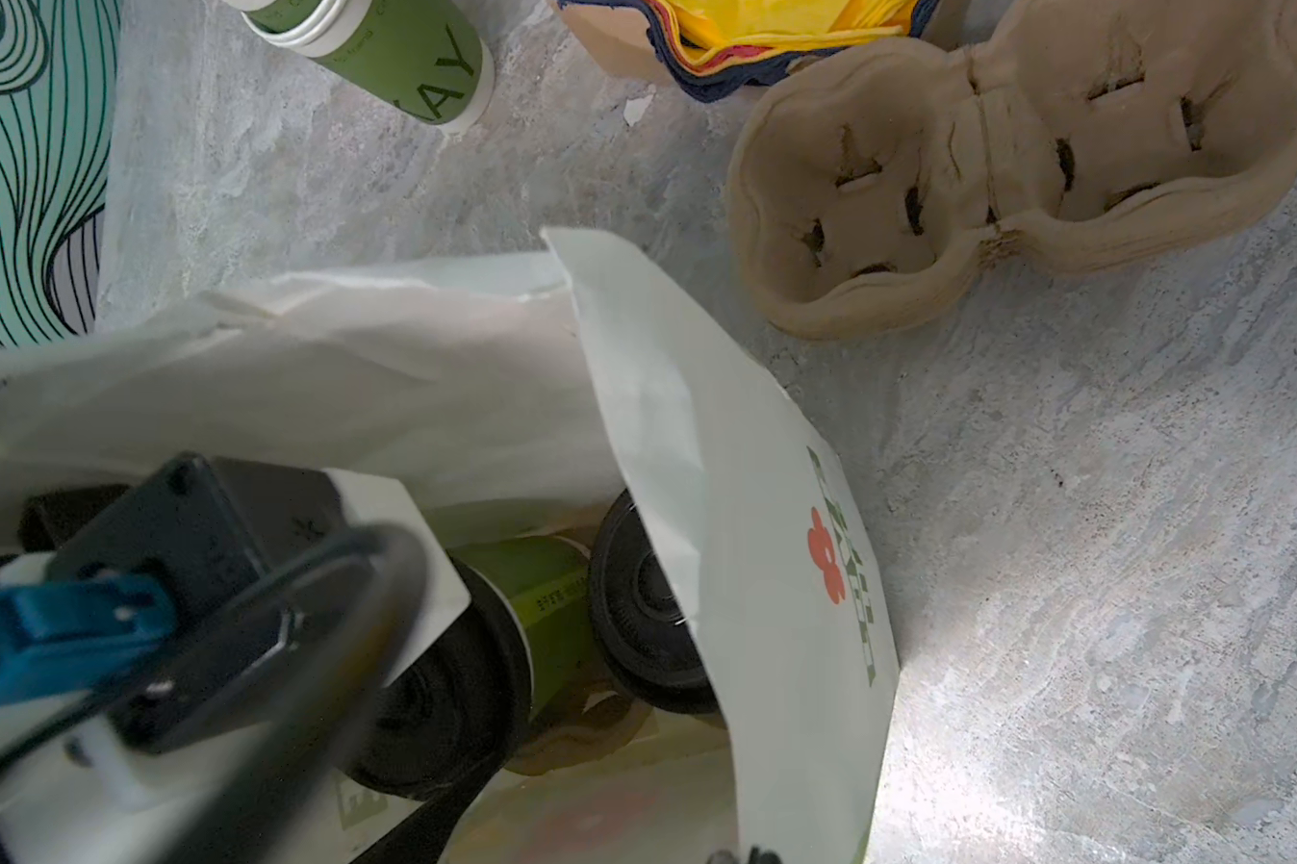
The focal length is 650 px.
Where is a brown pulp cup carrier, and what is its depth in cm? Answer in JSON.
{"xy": [1090, 143], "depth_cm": 28.0}
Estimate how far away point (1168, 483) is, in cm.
29.2
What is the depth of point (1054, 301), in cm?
31.1
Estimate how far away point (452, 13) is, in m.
0.40
